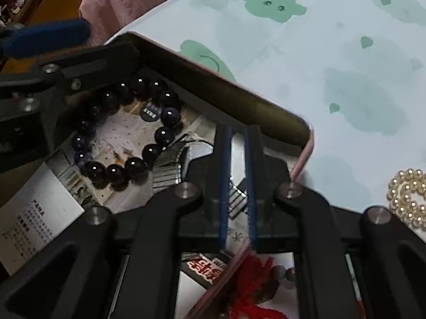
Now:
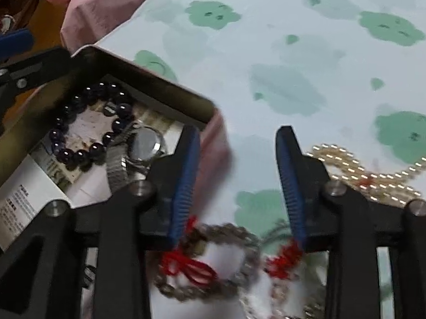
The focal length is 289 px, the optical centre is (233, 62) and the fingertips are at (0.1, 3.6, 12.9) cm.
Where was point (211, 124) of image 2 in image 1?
[305, 149]
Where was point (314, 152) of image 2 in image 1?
[400, 178]
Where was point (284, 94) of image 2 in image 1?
[362, 107]
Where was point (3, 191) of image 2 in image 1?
[12, 206]
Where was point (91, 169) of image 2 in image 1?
[127, 188]
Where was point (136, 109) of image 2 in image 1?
[185, 114]
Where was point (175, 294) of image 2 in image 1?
out of view
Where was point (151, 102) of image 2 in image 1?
[205, 108]
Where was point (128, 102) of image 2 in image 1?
[176, 106]
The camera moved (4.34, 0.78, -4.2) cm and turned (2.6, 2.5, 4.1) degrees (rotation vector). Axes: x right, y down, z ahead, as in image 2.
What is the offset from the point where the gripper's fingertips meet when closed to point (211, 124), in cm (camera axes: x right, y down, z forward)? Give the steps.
Same point in image 1: (305, 149)
Lens distortion: small
With the camera's turn undone = (305, 149) rotated by (-2.6, -2.5, -4.1) degrees = (299, 158)
Parallax in x = 299 - 211 = 88 px
Pixels from centre = 299 - 233 = 66 px
Depth = (focal length * move right - pixels from centre * move ahead) / parallax = (289 * 4.34 - 66 * (-4.2)) / 88 = (1254.26 - (-277.2)) / 88 = 1531.46 / 88 = 17.4 cm
Right of the camera = (x - centre x) * depth / focal length = (211 - 233) * 17.4 / 289 = -1.3 cm
Down from the camera = (y - centre y) * depth / focal length = (124 - 62) * 17.4 / 289 = 3.7 cm
From the fingertips = (right, down, depth) - fingertips = (-1.3, 3.7, 17.4) - (0.1, 3.6, 12.9) = (-1.4, 0.1, 4.5) cm
If I closed now, would that point be between the fingertips? no
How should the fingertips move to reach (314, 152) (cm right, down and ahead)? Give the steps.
Same point in image 1: (400, 178)
Lens distortion: too large to triangulate
Depth by eye ≈ 18.8 cm
Right of the camera ≈ 5.7 cm
Down from the camera ≈ 6.3 cm
From the fingertips = (right, down, depth) - fingertips = (5.7, 6.3, 18.8) - (0.1, 3.6, 12.9) = (5.6, 2.7, 5.9) cm
If I closed now, would that point be between the fingertips? no
